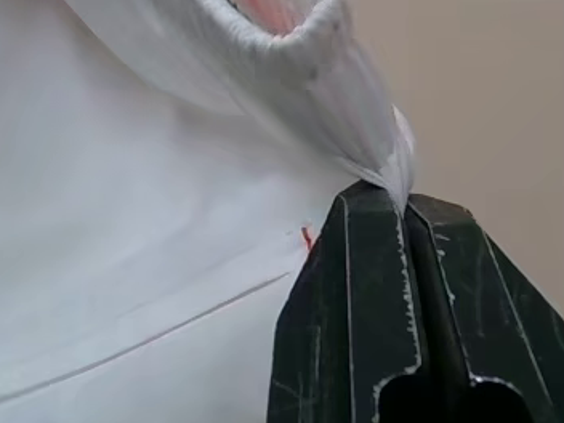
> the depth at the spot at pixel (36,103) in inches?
7.9 inches
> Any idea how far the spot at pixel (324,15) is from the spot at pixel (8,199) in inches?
5.8 inches
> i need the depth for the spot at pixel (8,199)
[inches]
7.5 inches
